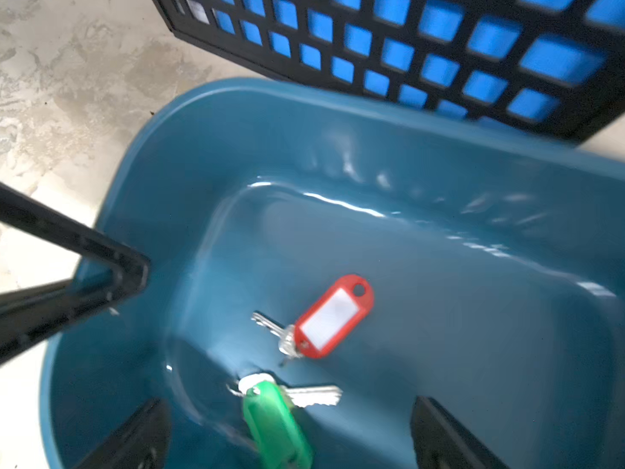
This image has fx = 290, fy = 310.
Prompt: Relative to the gripper, how far over to the left or right is the green plastic tag near (287, 455)?
Response: 0.2 centimeters to the left.

Prompt: Verify: TCP axis passes within 5 centimeters of the red plastic tag near (343, 305). Write 1 for yes and 0 for no.
Response: 1

Prompt: For this image, determine the depth of the red plastic tag near (343, 305).
Response: 15.9 centimeters.

Prompt: In the gripper's own frame, what's the up/down move from the current aim to the green plastic tag near (287, 455)?
Response: 6.5 centimeters down.

